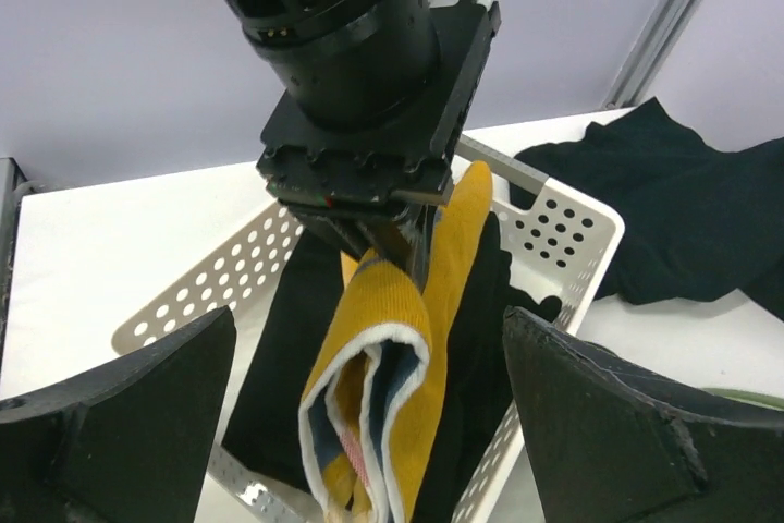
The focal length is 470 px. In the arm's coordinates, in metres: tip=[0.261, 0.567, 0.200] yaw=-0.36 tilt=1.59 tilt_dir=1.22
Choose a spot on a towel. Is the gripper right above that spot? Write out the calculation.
Towel: pixel (369, 411)
Spot straight below the gripper: (359, 352)
Gap right in the picture ≈ 0.007 m
Gap up in the picture ≈ -0.010 m
Picture right, in the arm's axes = (cos(yaw), sin(yaw)) = (cos(-0.36), sin(-0.36)) = (0.936, -0.352)
Picture up, in the arm's axes = (-sin(yaw), cos(yaw)) = (0.352, 0.936)
Move = gap right * picture right + gap up * picture up = 0.007 * (0.936, -0.352) + (-0.010) * (0.352, 0.936) = (0.003, -0.012) m
Goal = tip + move = (0.261, 0.567) + (0.003, -0.012) = (0.264, 0.555) m
Length of the move = sqrt(0.003^2 + (-0.012)^2) = 0.012 m
Lined up (within 0.02 m)? 0.012 < 0.02, so yes
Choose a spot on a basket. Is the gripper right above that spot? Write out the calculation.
Basket: pixel (559, 236)
Spot straight below the gripper: (359, 352)
Gap right in the picture ≈ 0.166 m
Gap up in the picture ≈ 0.173 m
Picture right, in the arm's axes = (cos(yaw), sin(yaw)) = (cos(-0.36), sin(-0.36)) = (0.936, -0.352)
Picture up, in the arm's axes = (-sin(yaw), cos(yaw)) = (0.352, 0.936)
Move = gap right * picture right + gap up * picture up = 0.166 * (0.936, -0.352) + 0.173 * (0.352, 0.936) = (0.216, 0.103) m
Goal = tip + move = (0.261, 0.567) + (0.216, 0.103) = (0.477, 0.670) m
Length of the move = sqrt(0.216^2 + 0.103^2) = 0.239 m
Lined up (within 0.02 m)? 0.239 >= 0.02, so no
